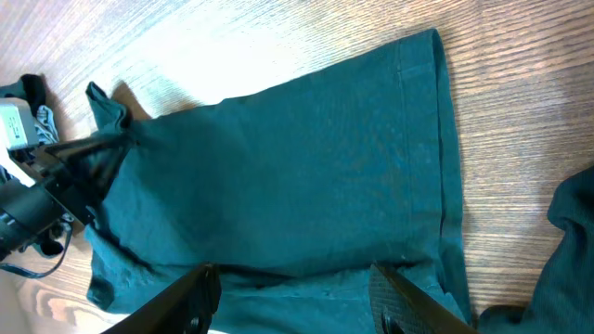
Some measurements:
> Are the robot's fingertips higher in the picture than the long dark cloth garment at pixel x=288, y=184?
no
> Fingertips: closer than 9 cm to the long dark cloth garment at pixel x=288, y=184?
no
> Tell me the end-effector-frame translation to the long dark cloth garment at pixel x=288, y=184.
left by 0.7 cm, down by 5.8 cm, forward by 17.2 cm
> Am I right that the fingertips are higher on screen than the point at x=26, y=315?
yes
